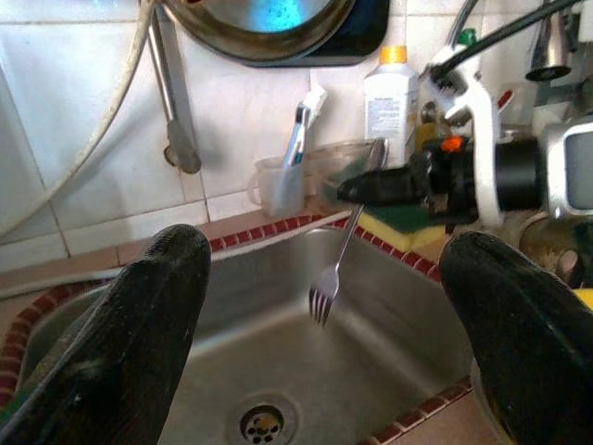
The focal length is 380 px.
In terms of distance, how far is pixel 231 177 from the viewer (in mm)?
561

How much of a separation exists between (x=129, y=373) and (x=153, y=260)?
2.4 cm

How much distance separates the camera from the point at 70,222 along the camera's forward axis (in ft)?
1.552

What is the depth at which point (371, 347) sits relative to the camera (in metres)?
0.508

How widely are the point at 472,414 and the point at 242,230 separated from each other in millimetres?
372

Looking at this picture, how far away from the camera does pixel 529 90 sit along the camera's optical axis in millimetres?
759

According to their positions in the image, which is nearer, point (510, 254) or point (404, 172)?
point (510, 254)

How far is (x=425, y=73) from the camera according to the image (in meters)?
0.235

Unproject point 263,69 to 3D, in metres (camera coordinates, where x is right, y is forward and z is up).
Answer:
(-0.049, 0.533, 0.212)

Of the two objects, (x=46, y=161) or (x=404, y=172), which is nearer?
(x=404, y=172)

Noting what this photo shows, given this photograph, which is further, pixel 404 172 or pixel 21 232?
pixel 21 232

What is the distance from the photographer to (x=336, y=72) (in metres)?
0.592

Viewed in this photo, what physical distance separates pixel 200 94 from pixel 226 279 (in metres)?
0.252

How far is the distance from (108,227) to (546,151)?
0.489 m

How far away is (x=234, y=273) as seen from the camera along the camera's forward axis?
509mm

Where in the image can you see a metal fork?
(336, 266)

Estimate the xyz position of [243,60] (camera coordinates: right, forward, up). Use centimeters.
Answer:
(-7.2, 49.3, 20.9)

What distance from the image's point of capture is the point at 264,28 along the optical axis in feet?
1.457
